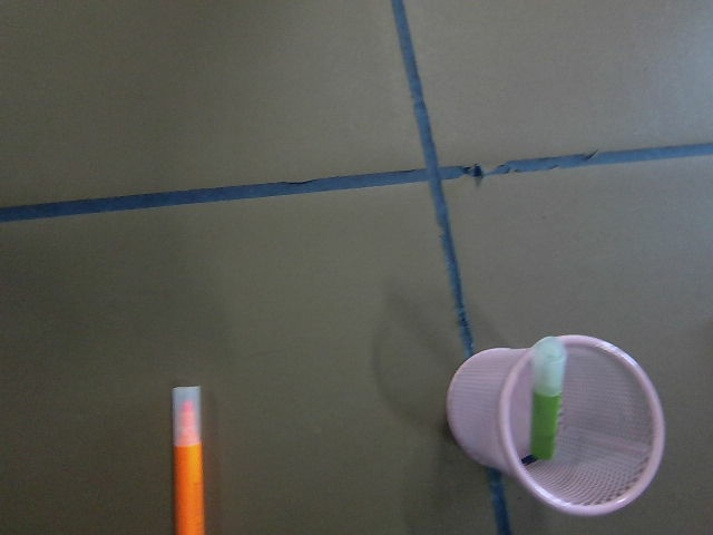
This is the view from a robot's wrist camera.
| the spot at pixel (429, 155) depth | 15.3 inches. |
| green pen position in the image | (544, 401) |
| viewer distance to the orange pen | 12.5 inches. |
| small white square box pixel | Not in view. |
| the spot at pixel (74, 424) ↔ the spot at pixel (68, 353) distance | 1.7 inches. |
